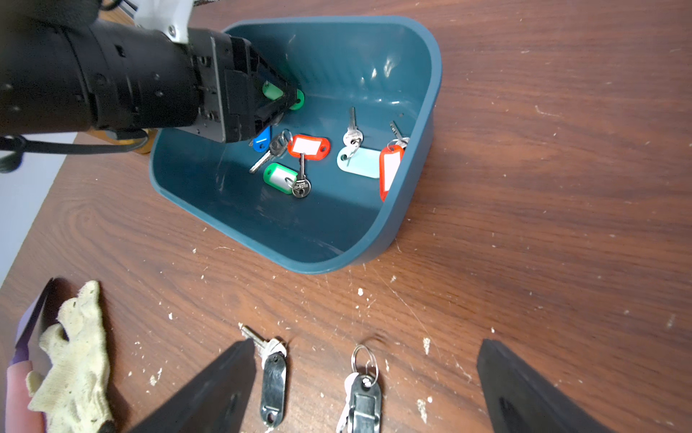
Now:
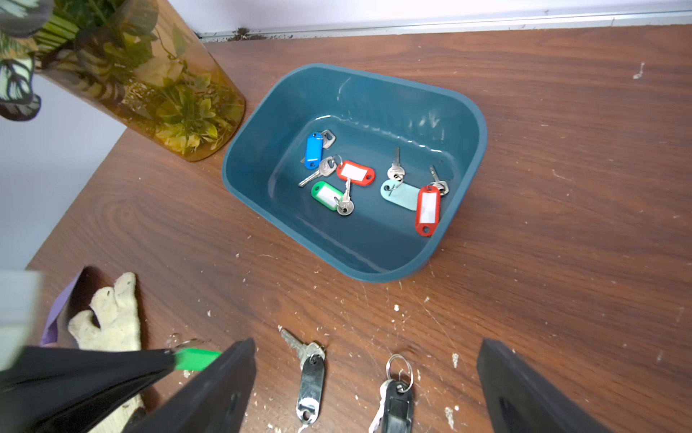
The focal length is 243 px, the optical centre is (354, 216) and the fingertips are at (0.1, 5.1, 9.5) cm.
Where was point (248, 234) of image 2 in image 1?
[203, 226]
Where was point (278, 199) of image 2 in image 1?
[228, 191]
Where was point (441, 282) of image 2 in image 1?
[408, 258]
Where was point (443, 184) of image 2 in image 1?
[406, 141]
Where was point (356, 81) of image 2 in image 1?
[302, 32]
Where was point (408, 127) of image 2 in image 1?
[361, 80]
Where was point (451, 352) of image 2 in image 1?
[422, 337]
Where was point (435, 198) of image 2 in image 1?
[398, 160]
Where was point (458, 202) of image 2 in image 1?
[413, 157]
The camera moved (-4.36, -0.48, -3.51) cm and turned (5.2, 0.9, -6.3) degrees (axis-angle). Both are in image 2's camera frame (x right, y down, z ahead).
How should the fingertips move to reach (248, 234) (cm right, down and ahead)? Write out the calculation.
Match in image 1: (203, 226)
Lens distortion: small
With the camera's turn undone = (203, 226) rotated by (-5.2, -0.9, 6.3) degrees = (196, 231)
Disparity in x = 196 - 248 = -52 px
Pixels from centre = 196 - 354 = -158 px
Depth = (focal length * move right - pixels from centre * move ahead) / disparity = (243 * (-4.36) - (-158) * (-3.51)) / (-52) = (-1059.48 - 554.58) / (-52) = -1614.06 / (-52) = 31.0 cm
Right of the camera ≈ -13.5 cm
Down from the camera ≈ 2.1 cm
Offset = (right, down, depth) - fingertips = (-13.5, 2.1, 31.0) - (0.1, 5.1, 9.5) = (-13.6, -3.0, 21.5) cm
Would closing now pinch that exact spot? no
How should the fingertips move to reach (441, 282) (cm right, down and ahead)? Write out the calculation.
Match in image 1: (408, 258)
Lens distortion: small
With the camera's turn undone = (408, 258) rotated by (-5.2, -0.9, 6.3) degrees = (399, 287)
Disparity in x = 399 - 441 = -42 px
Pixels from centre = 399 - 354 = 45 px
Depth = (focal length * move right - pixels from centre * move ahead) / disparity = (243 * (-4.36) - 45 * (-3.51)) / (-42) = (-1059.48 - (-157.95)) / (-42) = -901.53 / (-42) = 21.5 cm
Right of the camera ≈ 7.7 cm
Down from the camera ≈ 5.4 cm
Offset = (right, down, depth) - fingertips = (7.7, 5.4, 21.5) - (0.1, 5.1, 9.5) = (7.6, 0.3, 12.0) cm
Would closing now pinch that exact spot? no
